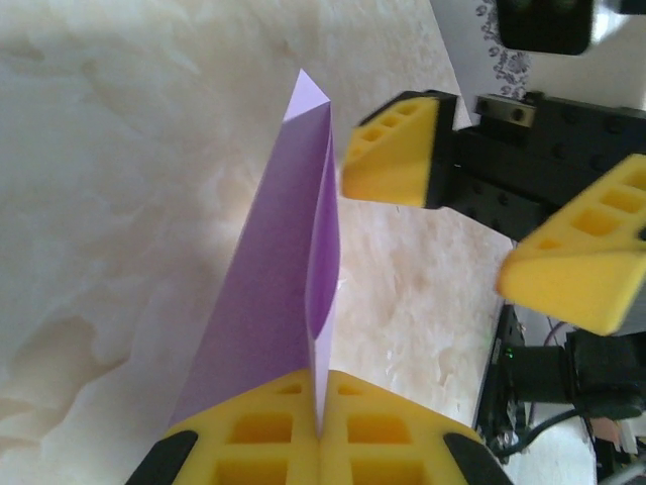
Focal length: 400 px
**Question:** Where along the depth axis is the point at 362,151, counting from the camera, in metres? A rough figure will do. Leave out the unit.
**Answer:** 0.18

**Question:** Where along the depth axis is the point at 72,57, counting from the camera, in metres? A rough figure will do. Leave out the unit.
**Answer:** 0.15

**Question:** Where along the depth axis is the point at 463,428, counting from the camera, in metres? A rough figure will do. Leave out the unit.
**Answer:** 0.07

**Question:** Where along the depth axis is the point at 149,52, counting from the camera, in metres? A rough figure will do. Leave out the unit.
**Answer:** 0.17

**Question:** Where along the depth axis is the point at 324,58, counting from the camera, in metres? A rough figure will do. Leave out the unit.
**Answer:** 0.29

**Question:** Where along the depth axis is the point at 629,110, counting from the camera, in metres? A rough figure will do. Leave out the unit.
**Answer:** 0.15

